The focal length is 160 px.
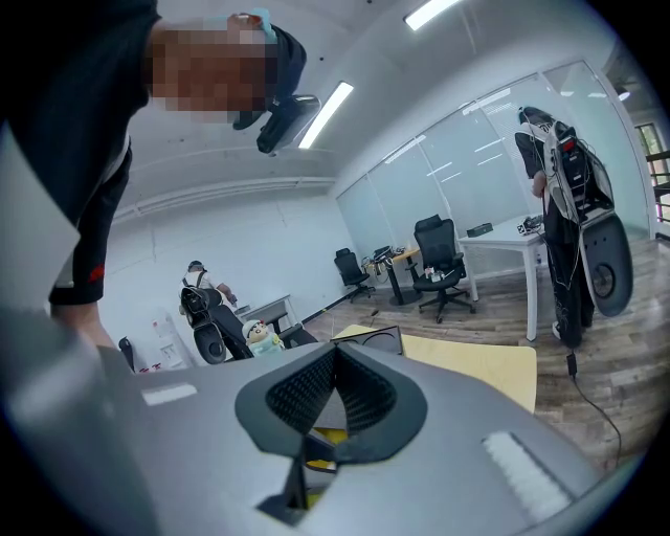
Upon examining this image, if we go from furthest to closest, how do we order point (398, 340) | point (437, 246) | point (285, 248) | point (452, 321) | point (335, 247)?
point (335, 247), point (285, 248), point (437, 246), point (452, 321), point (398, 340)

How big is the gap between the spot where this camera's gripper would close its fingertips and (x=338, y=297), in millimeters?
3311

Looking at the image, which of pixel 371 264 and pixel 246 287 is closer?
pixel 371 264

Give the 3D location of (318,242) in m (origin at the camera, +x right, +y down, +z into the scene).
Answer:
(-0.425, -0.490, 3.308)

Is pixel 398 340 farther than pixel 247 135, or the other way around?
pixel 247 135

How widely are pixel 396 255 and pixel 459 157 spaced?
1582 mm

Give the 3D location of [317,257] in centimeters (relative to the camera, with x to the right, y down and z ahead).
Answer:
(-43.8, -17.6, 325.2)

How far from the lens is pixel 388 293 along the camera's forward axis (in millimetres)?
2759

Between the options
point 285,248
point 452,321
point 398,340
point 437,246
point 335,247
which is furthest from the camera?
point 335,247

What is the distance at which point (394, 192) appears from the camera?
2.413 m

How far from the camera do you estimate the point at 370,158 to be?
8.183ft

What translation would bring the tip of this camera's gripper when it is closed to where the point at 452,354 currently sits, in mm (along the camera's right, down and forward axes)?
(256, 142, 170)

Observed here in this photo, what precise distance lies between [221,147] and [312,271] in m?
2.936

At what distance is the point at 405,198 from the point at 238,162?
2.996 m

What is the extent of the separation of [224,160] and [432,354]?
3.495 meters

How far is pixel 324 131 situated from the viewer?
2.569 m

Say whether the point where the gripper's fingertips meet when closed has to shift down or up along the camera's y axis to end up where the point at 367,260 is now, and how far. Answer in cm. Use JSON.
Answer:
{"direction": "up", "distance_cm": 13.5}

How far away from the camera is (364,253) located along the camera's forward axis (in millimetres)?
3382

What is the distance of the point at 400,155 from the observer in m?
2.090

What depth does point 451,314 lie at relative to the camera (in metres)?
1.441

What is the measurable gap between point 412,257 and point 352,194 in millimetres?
1752

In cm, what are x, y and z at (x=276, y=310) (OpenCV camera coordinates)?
(-104.4, 75.7, 251.8)

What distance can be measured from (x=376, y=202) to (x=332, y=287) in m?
1.901

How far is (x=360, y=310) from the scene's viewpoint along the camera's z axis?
8.329 feet

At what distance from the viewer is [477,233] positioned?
1191 millimetres

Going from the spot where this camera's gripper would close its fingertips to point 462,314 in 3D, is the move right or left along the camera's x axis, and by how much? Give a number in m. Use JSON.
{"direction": "right", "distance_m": 1.276}

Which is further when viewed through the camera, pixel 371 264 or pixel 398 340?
pixel 371 264
